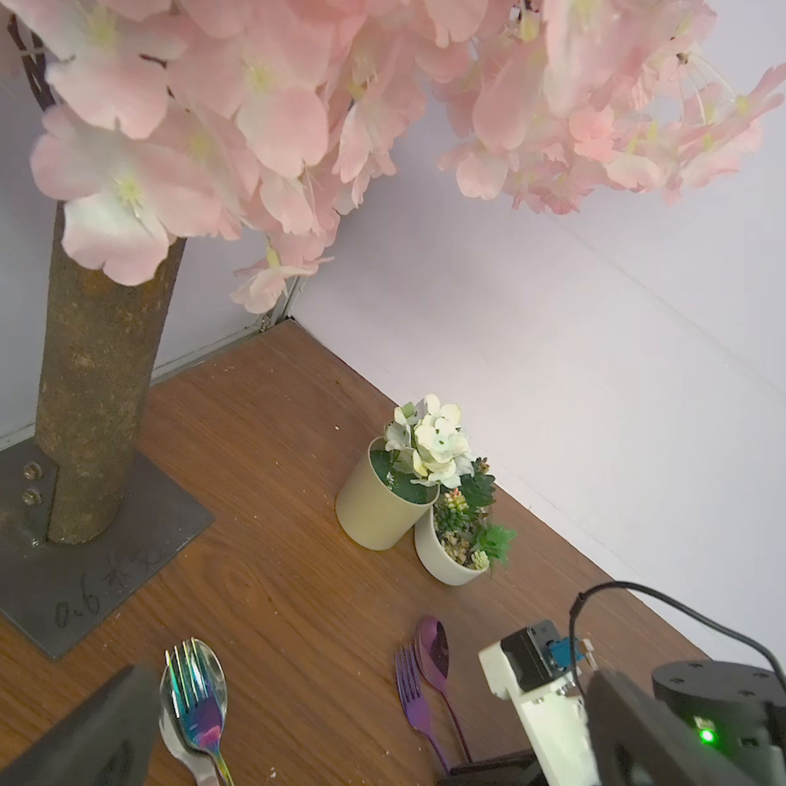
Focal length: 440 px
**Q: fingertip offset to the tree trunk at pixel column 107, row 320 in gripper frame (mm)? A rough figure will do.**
For the tool tip to get to the tree trunk, move it 116 millimetres left, 38 millimetres up and 132 millimetres forward.

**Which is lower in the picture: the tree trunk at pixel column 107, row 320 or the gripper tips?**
In the picture, the gripper tips appear lower than the tree trunk at pixel column 107, row 320.

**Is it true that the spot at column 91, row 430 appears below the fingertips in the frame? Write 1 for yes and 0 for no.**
0.

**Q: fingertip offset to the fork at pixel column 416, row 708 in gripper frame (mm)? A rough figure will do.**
For the tool tip to get to the fork at pixel column 416, row 708, move it 40 millimetres right, 270 millimetres down and 163 millimetres forward.

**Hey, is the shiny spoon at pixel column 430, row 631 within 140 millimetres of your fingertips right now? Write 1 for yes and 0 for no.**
0

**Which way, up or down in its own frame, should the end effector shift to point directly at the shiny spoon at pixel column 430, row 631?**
In the gripper's own frame, pointing straight at the shiny spoon at pixel column 430, row 631 requires the gripper to move down.

